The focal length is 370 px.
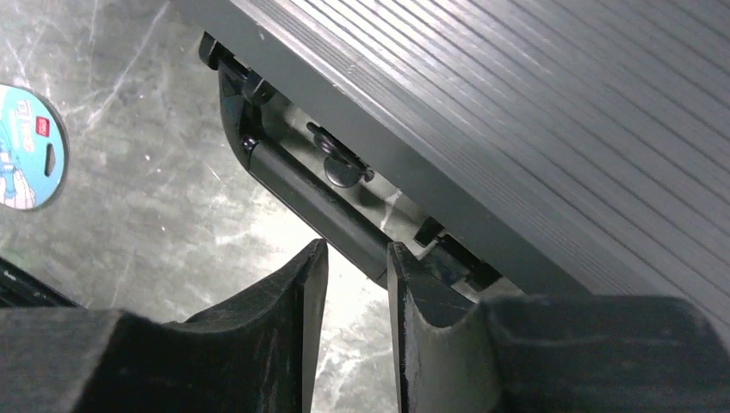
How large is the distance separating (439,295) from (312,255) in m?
0.050

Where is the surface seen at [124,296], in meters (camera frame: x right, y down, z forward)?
(-0.162, 0.060, 0.242)

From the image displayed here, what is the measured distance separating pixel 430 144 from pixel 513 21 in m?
0.031

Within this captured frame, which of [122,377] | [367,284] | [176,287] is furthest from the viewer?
[176,287]

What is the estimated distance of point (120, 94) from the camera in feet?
0.744

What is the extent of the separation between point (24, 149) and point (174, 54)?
132mm

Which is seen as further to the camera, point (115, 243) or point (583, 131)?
point (115, 243)

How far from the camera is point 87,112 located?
23.4 cm

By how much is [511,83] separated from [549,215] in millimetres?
30

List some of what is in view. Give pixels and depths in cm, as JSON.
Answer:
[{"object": "handle", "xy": [301, 193], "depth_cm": 17.6}]

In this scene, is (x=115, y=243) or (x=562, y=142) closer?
(x=562, y=142)

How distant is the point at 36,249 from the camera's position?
0.256m

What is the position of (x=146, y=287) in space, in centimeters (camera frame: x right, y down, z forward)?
(-14.4, 5.3, 23.7)

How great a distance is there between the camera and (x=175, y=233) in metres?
0.228

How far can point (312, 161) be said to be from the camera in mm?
202

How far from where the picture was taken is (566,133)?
0.079m

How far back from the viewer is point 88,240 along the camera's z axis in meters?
0.244

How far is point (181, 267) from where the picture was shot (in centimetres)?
22.9
